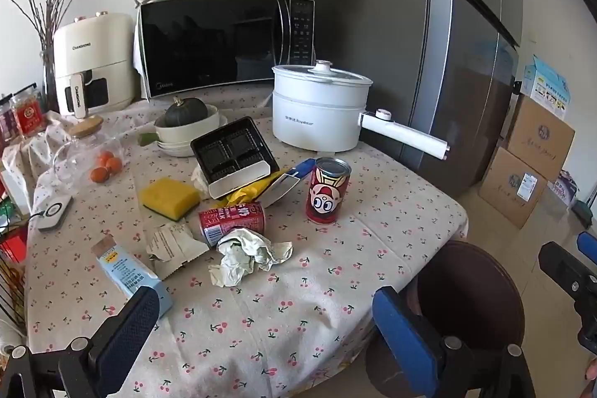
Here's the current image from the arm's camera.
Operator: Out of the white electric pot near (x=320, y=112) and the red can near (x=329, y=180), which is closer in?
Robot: The red can
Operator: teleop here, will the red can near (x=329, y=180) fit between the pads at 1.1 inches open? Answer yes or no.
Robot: No
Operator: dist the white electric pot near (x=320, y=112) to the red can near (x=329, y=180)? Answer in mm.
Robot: ~232 millimeters
